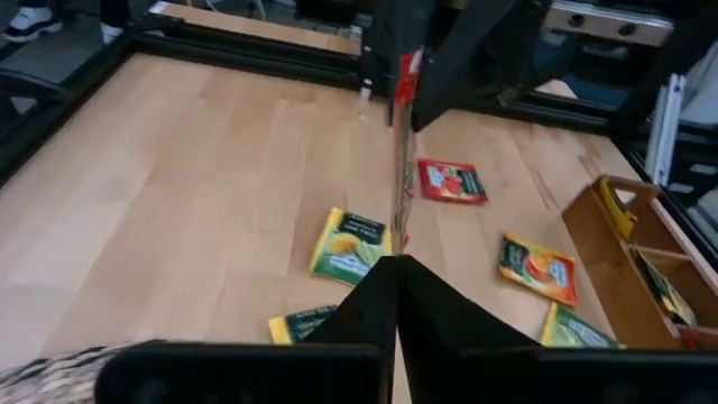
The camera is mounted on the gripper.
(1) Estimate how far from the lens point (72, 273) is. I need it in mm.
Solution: Somewhere near 255 millimeters.
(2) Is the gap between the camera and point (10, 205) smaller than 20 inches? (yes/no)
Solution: Yes
